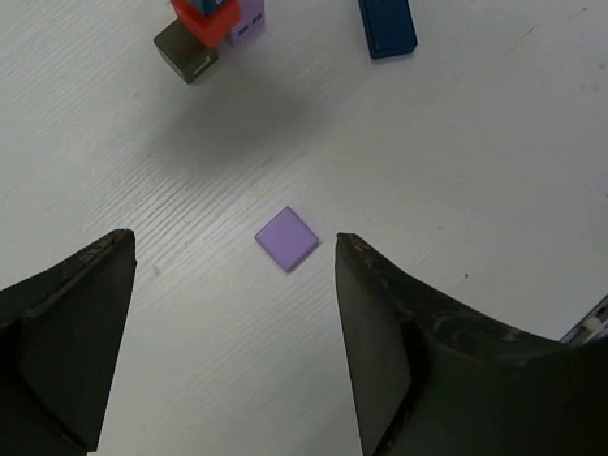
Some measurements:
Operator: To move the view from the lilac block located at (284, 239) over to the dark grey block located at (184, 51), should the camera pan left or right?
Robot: left
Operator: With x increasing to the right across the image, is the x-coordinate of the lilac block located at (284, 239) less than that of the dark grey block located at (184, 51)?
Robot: no
